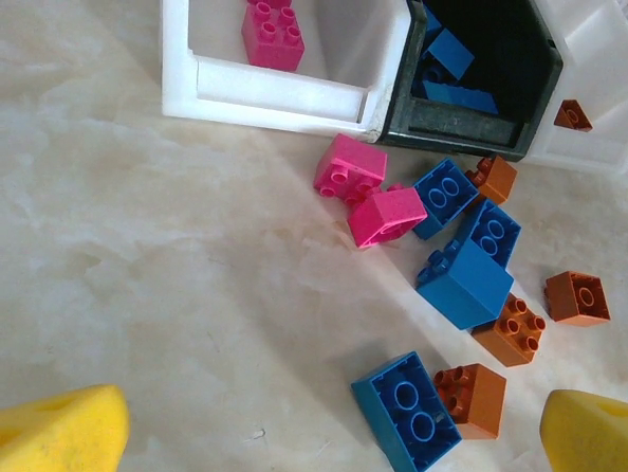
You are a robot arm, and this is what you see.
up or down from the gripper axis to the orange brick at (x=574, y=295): down
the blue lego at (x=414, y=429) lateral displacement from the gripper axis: 39 mm right
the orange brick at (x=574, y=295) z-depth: 273 mm
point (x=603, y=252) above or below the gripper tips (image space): above
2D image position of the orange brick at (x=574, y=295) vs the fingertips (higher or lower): higher
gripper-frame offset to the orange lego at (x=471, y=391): 67 mm right; 77 mm down; 86 mm forward
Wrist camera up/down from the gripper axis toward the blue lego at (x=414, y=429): down
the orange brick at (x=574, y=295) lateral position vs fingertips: 159 mm right
